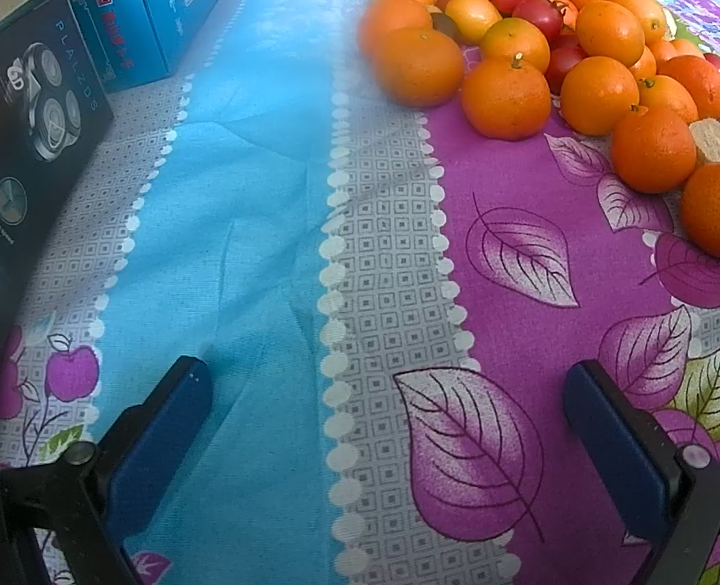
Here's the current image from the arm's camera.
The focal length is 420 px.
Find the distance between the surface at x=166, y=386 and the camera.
8.8 cm
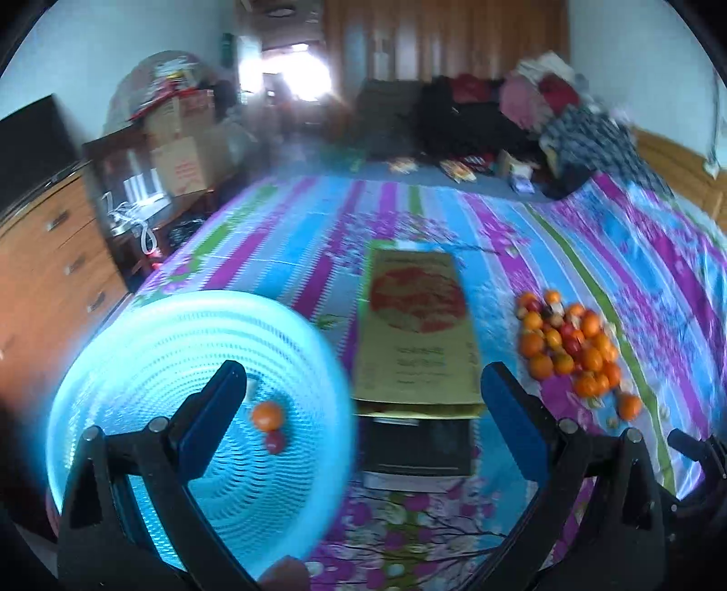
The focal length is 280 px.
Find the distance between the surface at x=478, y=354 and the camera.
24.7 cm
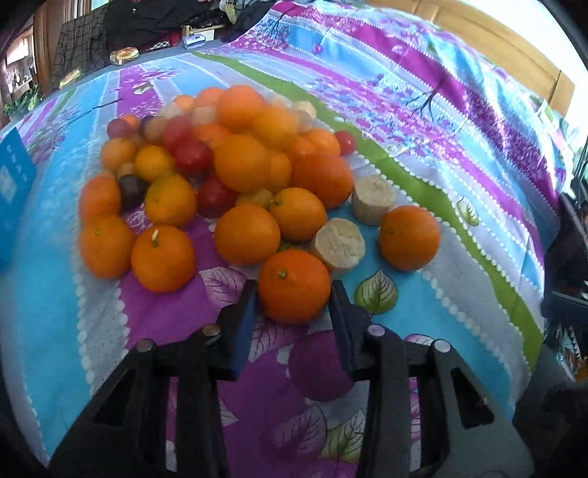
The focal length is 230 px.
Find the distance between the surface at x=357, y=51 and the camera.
44.5 cm
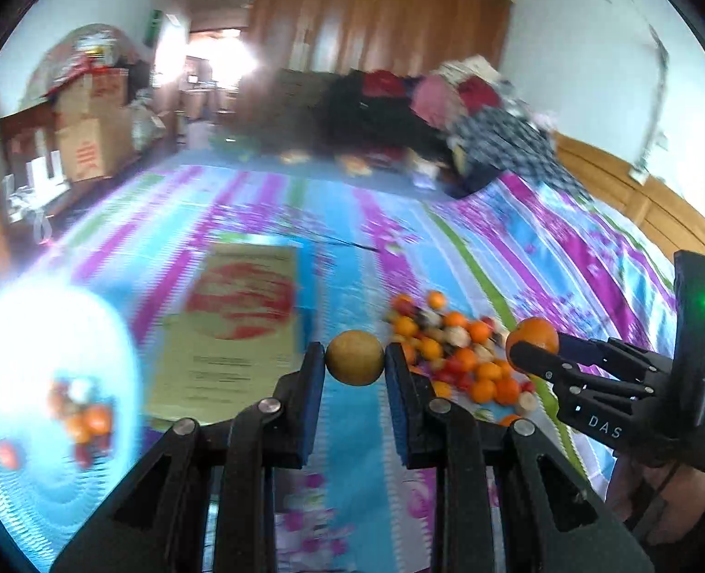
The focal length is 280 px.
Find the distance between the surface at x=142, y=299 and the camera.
36.1 cm
